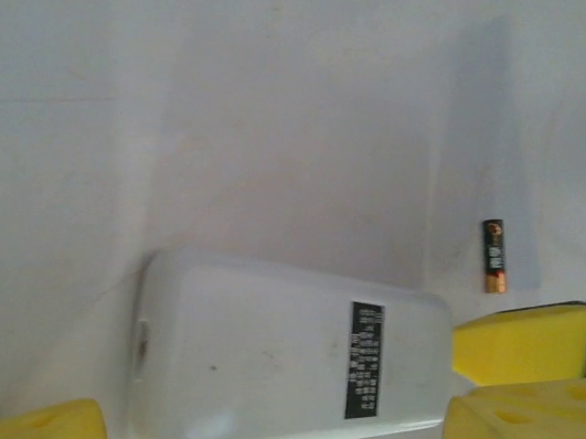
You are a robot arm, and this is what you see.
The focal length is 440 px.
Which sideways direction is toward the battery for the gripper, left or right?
right
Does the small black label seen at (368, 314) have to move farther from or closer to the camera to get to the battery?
farther
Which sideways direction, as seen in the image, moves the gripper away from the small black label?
left
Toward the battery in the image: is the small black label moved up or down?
up
